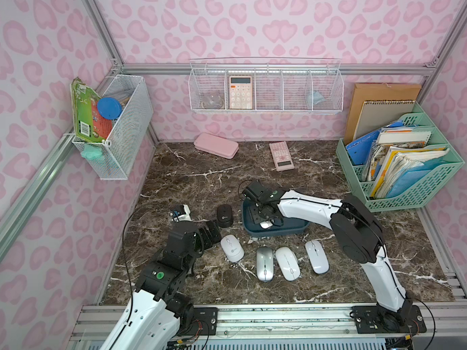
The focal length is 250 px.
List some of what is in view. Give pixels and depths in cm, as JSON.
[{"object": "black mouse", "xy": [224, 212], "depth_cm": 95.7}, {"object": "white round mouse", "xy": [230, 245], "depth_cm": 87.1}, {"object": "white slim mouse", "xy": [289, 264], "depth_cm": 83.0}, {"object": "white mouse in box", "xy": [317, 255], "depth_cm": 85.2}, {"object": "pink pencil case", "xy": [209, 143], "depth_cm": 120.0}, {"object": "white mesh side basket", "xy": [114, 159], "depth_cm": 74.6}]
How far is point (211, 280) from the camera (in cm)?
82.7
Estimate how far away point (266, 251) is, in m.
0.88
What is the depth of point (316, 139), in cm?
125.6
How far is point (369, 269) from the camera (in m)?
0.58
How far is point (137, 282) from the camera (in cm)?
53.1
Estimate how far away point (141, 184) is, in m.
1.12
